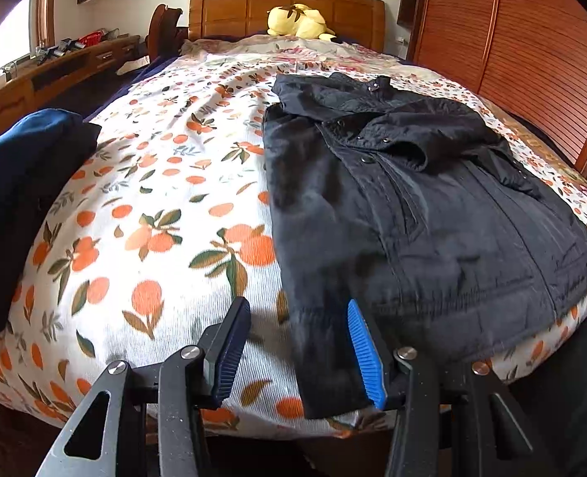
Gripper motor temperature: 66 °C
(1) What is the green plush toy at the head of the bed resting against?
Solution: The plush toy is yellow, and it's by the wooden headboard.
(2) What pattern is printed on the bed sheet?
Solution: The pale sheet has orange fruit or flower shapes with green and brown leaves.
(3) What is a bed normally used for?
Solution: Sleeping or resting.
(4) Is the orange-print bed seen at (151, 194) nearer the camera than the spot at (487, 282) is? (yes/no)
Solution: No.
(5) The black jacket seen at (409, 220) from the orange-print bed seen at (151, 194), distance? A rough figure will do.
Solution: 213 mm.
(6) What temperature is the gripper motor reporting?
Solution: The gripper motor is reporting 66 °C.
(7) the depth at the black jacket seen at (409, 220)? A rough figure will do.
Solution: 165 mm.
